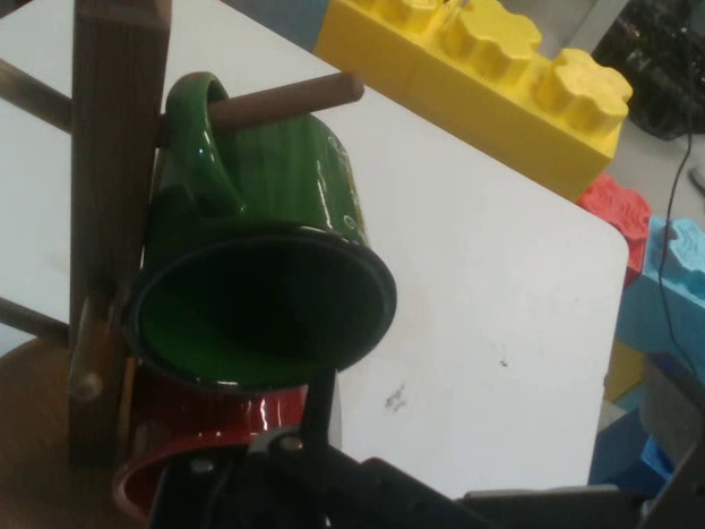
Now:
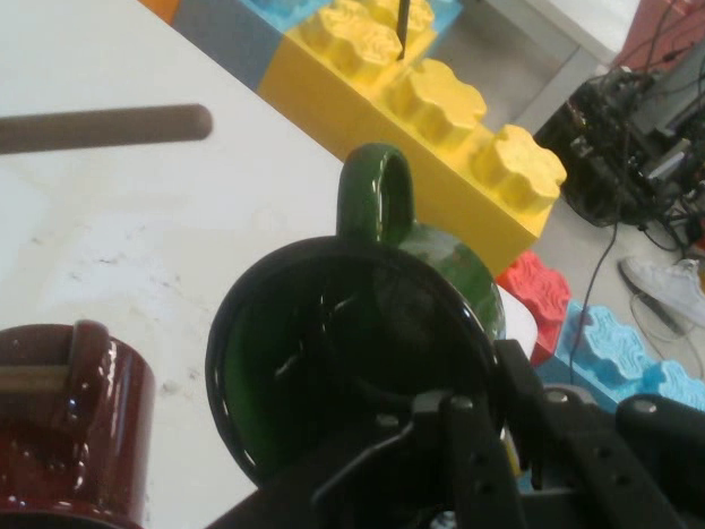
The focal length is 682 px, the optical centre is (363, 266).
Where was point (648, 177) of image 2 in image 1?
out of view
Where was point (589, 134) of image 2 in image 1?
[644, 46]
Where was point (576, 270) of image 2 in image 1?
[649, 188]
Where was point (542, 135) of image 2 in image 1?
[597, 54]
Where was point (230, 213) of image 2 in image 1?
hidden
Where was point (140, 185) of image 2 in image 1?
hidden
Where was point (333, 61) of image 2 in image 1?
[382, 14]
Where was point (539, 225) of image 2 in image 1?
[611, 146]
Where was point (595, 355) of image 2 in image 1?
[684, 268]
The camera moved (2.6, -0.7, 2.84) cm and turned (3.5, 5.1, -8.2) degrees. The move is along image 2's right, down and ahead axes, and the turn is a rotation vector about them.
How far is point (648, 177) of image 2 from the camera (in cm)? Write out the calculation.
Same point in image 1: out of view, so can't triangulate
Depth ~ 194.1 cm
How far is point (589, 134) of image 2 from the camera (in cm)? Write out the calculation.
Same point in image 1: (644, 46)
Lens distortion: small
Corrected for the turn = (644, 46) rotated by (-3.5, -5.1, 8.2) degrees = (596, 133)
Disparity in x = 596 - 589 = 7 px, too small to triangulate
Depth ~ 189.7 cm
